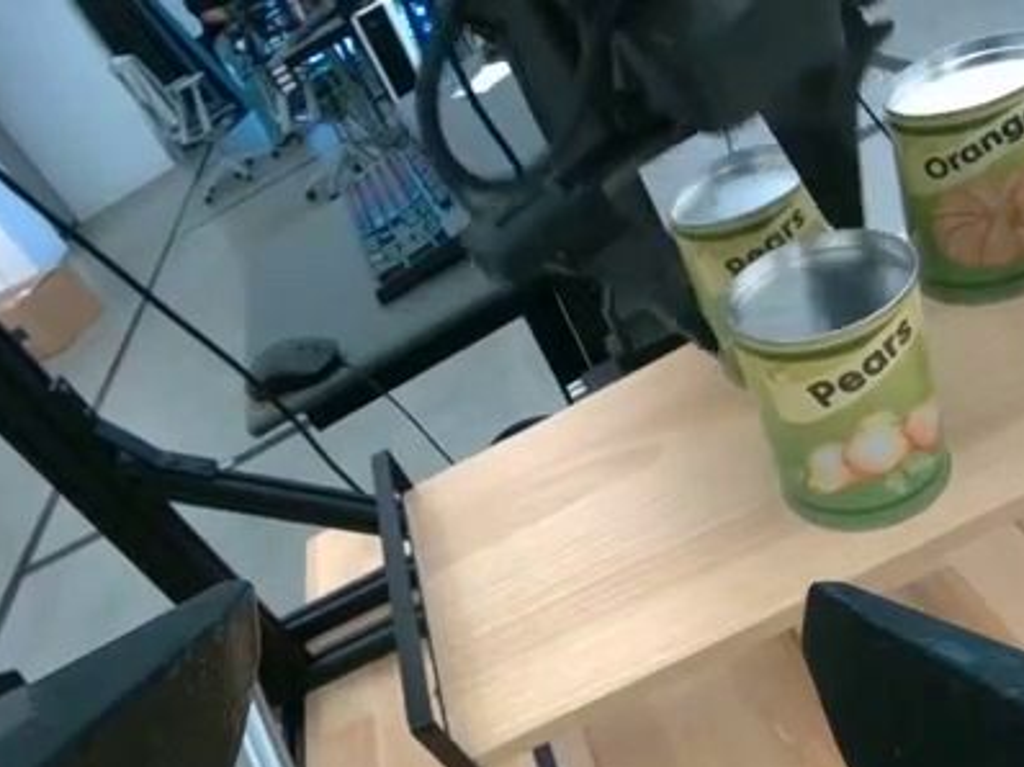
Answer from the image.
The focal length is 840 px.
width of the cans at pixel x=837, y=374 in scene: 6.3 cm.
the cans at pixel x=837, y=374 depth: 29.1 cm.
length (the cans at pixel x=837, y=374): 11.8 cm.
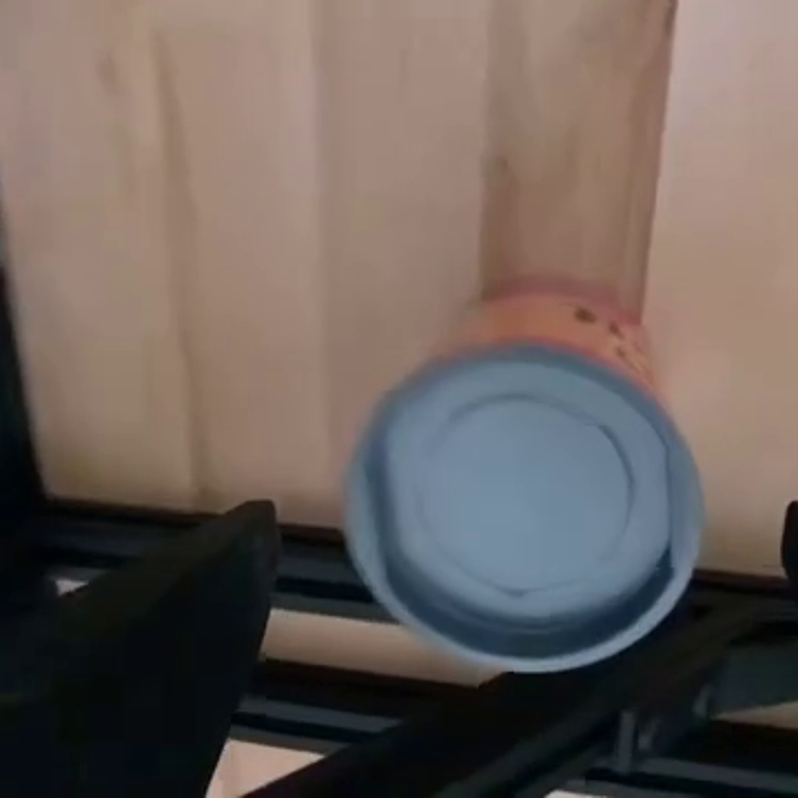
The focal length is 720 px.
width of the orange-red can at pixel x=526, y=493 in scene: 6.1 cm.
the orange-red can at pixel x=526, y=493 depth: 12.4 cm.
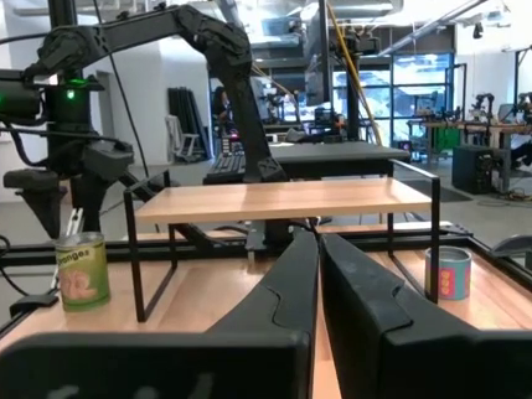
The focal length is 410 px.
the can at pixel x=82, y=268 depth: 57.2 cm.
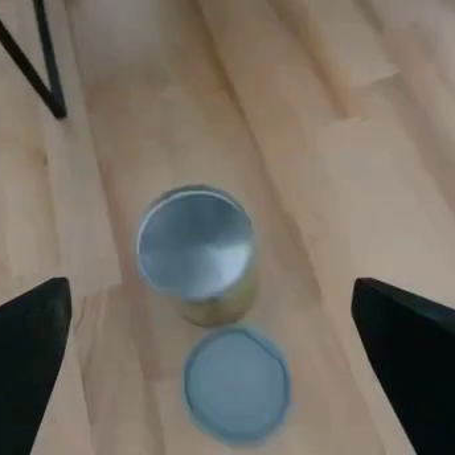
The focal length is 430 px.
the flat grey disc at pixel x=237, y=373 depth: 24.7 cm.
